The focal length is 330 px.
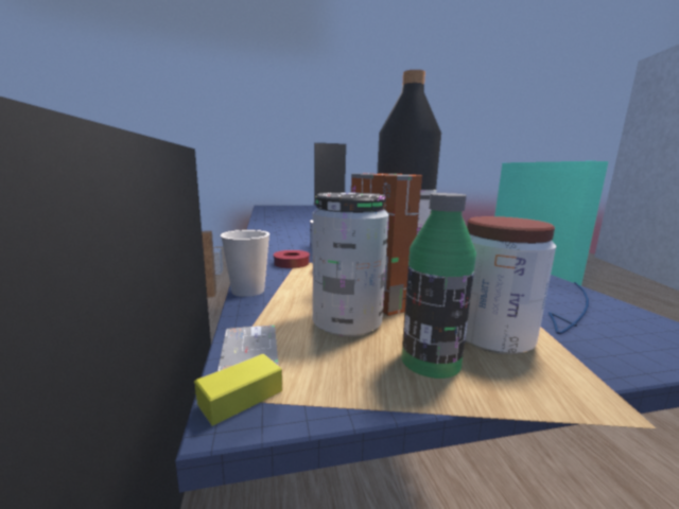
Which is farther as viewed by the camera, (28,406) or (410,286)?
(28,406)

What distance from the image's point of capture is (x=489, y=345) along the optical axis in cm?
33.5

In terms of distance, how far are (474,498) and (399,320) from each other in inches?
45.78

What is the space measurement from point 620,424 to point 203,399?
0.31m

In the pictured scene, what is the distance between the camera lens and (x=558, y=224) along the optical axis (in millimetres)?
2451

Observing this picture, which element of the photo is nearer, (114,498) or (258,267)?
(258,267)

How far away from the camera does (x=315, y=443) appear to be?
23.0 centimetres

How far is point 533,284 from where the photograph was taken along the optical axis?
31.4 centimetres

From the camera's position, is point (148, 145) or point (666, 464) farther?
point (666, 464)

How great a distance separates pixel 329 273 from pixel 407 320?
0.312 feet

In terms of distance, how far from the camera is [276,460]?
22.6 centimetres

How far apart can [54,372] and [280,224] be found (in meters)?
0.70

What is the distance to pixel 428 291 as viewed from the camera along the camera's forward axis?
28.0 cm

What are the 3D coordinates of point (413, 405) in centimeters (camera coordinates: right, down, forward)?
(5.9, 12.0, 26.1)

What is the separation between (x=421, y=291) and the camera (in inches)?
11.19

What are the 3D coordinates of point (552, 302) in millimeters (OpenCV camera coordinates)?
(309, 70, 479)

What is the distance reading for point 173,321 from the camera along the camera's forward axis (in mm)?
1097

